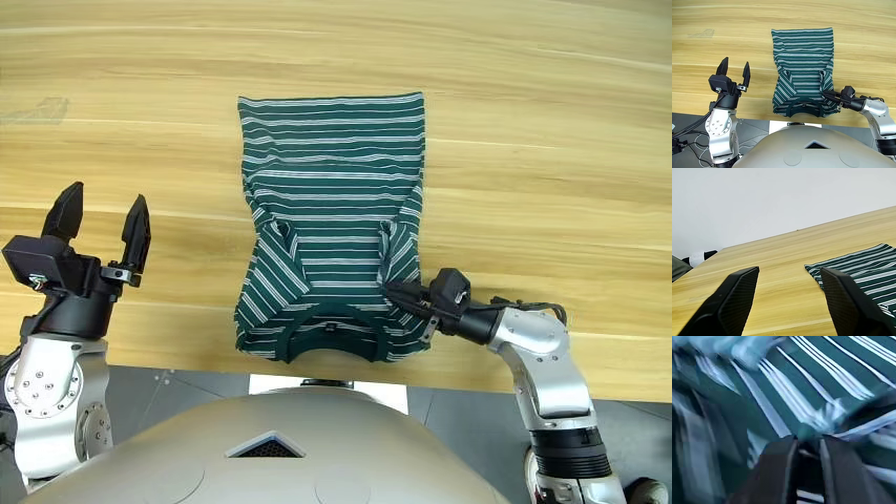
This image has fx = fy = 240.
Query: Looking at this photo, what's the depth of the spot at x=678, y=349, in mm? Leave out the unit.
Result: 196
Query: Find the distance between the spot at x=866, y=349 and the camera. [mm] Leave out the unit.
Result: 166
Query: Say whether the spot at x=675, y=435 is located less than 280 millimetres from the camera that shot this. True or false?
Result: true
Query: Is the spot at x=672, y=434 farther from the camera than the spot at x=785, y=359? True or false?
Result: false
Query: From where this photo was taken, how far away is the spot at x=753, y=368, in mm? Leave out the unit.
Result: 171
